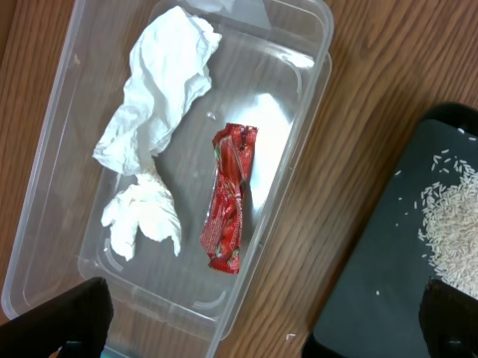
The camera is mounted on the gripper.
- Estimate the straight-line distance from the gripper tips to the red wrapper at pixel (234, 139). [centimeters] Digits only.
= 22.5
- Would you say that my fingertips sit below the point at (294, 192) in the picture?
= yes
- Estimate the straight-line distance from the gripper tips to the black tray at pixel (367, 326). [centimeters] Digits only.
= 27.3
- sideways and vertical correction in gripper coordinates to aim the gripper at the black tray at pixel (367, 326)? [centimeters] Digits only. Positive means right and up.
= 10.3, -19.7
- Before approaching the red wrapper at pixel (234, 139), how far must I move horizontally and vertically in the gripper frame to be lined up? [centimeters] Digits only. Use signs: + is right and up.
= -2.9, -2.3
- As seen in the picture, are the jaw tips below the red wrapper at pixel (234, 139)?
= yes
